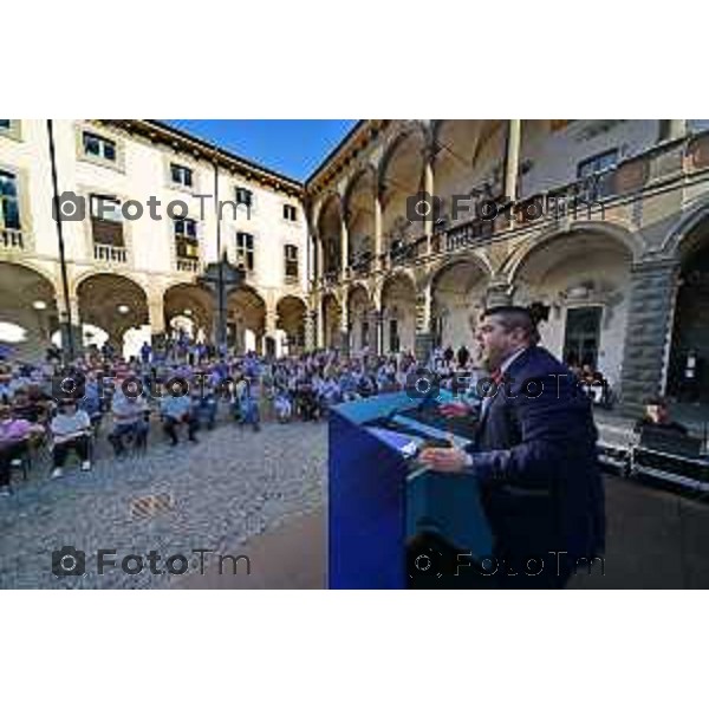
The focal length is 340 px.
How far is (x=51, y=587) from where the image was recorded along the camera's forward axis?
2461 millimetres

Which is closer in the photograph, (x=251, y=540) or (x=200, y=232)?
(x=251, y=540)

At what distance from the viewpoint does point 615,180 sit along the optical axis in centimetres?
535

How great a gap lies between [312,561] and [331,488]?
3.06ft

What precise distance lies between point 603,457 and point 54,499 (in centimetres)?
609

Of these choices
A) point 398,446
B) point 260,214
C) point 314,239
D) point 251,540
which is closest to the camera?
point 398,446

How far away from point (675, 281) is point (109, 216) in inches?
309

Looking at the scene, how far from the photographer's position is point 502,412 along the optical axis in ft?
6.02

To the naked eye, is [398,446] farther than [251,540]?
No

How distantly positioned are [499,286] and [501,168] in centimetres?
269

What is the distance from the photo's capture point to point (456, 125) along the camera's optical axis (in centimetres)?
656

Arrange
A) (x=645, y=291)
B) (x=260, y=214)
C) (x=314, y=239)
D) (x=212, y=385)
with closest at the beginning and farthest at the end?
(x=645, y=291) < (x=212, y=385) < (x=260, y=214) < (x=314, y=239)

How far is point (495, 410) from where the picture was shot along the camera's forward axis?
1868mm

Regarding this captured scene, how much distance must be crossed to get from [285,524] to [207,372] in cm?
447

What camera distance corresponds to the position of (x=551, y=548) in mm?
1966

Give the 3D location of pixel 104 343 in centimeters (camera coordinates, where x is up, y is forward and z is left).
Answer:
(23, 699, 520)

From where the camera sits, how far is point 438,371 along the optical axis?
536 centimetres

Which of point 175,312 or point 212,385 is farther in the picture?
point 175,312

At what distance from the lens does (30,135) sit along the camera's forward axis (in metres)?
3.96

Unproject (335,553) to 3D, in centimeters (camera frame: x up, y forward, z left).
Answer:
(-136, 229, 13)

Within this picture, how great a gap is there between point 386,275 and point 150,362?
238 inches

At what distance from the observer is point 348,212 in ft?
35.1

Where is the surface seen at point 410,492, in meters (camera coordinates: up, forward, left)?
(-1.12, 2.74, -0.46)
